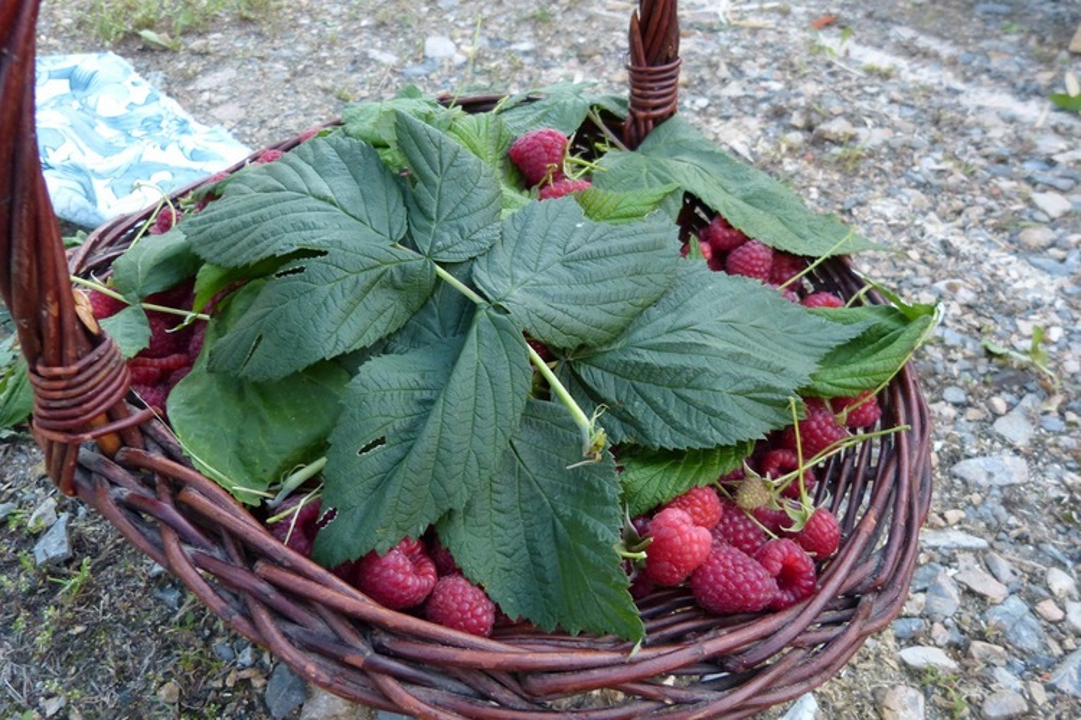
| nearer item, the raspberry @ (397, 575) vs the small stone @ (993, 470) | The raspberry |
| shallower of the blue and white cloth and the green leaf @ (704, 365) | The green leaf |
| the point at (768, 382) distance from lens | 0.431 m |
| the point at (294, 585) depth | 0.378 m |
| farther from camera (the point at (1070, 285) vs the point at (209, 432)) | The point at (1070, 285) |
